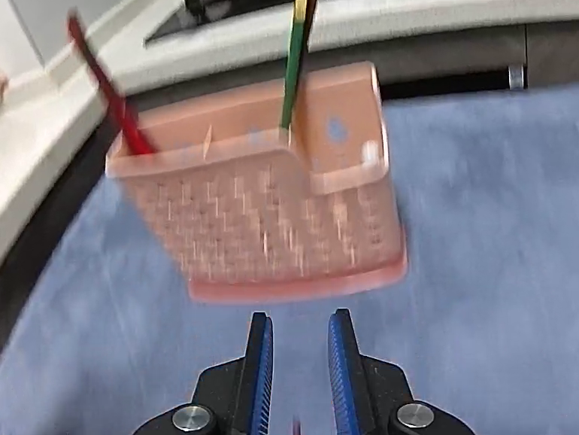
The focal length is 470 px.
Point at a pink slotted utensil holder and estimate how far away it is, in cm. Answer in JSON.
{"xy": [273, 208], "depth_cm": 29.9}
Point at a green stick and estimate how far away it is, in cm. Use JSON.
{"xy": [295, 39], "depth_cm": 27.4}
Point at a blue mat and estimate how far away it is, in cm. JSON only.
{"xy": [559, 235], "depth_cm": 32.6}
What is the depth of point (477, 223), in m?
0.360
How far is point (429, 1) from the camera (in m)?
0.595
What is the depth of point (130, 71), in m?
0.726
